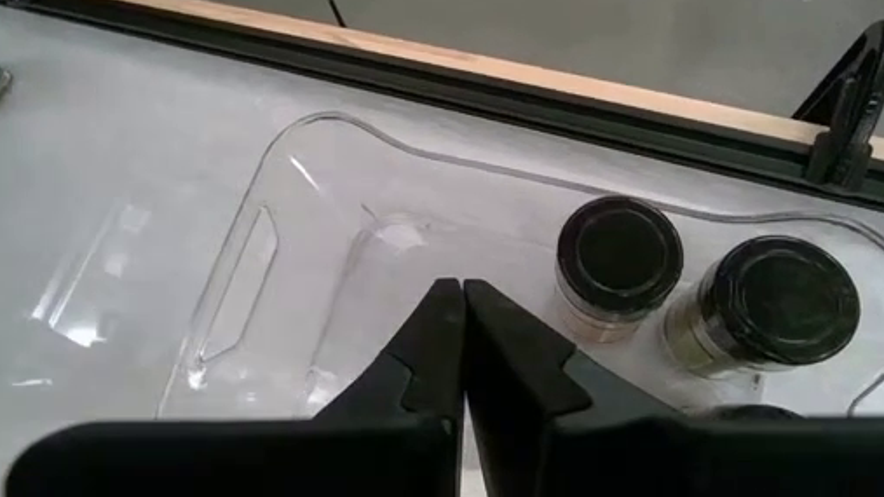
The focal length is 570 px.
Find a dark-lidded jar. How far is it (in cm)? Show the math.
Position in the image: (769, 314)
Edge pixels: (752, 239), (766, 369)
Apparent size = √((766 − 752)² + (369 − 239)²) = 131 px
True size ≈ 4.5 cm
Depth = focal length × true size / apparent size = 570 × 4.5 / 131 = 19.6 cm
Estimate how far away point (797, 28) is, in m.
1.193
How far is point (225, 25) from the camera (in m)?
0.422
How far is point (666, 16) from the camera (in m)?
1.272
